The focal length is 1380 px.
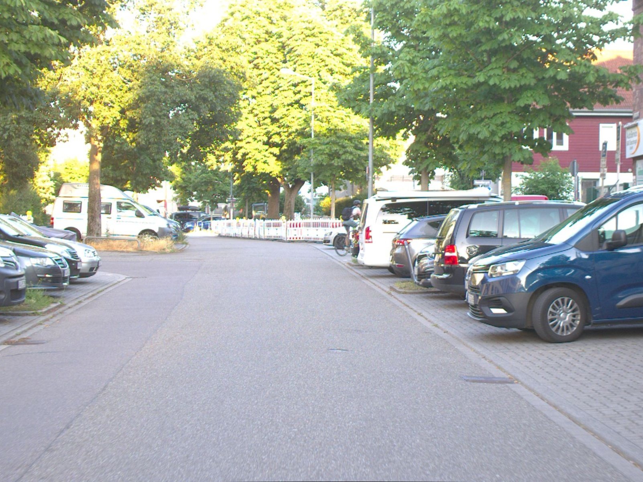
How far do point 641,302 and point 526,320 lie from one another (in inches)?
53.1

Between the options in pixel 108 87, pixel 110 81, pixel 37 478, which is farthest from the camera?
pixel 108 87

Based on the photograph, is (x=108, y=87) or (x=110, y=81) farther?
(x=108, y=87)

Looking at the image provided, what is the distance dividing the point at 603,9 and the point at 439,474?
62.2 feet

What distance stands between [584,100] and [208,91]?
82.5 feet

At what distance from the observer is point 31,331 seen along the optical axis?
18.3 m

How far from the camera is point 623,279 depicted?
620 inches

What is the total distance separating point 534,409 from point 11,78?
38.0ft

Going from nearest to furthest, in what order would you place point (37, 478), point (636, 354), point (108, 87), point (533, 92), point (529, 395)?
point (37, 478) → point (529, 395) → point (636, 354) → point (533, 92) → point (108, 87)

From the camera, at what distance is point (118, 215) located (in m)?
54.6

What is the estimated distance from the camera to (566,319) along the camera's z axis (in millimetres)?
15722

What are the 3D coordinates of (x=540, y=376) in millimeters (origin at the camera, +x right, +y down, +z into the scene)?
(2138, 1319, 13431)

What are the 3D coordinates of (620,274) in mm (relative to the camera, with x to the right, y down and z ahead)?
(3437, 384, 15773)

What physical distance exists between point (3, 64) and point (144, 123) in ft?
99.0

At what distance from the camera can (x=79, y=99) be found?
156 feet

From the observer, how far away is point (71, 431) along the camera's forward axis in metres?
10.1

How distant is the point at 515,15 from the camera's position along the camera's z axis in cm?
2491

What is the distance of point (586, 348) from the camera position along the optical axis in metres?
15.7

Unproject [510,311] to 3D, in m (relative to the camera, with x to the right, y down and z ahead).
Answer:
(2.20, 0.81, 15.93)

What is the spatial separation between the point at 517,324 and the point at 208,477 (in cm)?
821

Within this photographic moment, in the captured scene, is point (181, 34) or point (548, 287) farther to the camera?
point (181, 34)

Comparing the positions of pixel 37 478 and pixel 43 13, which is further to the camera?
pixel 43 13

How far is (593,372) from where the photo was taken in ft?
44.4
